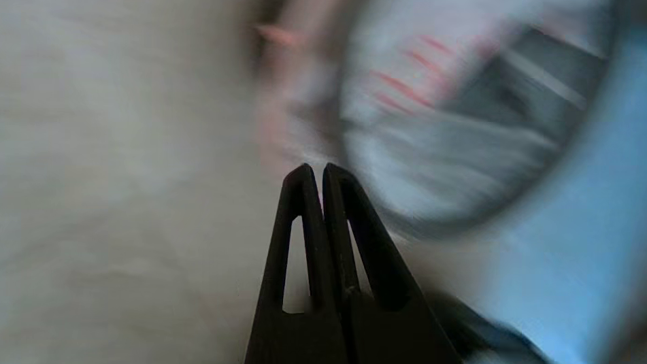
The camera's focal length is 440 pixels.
| point (77, 159) depth value | 47.9 cm |
| point (67, 262) depth value | 52.3 cm |
| the bin at (473, 104) depth value | 39.1 cm |
| point (469, 264) depth value | 87.7 cm |
| point (124, 103) depth value | 47.8 cm |
| point (639, 227) depth value | 111.4 cm |
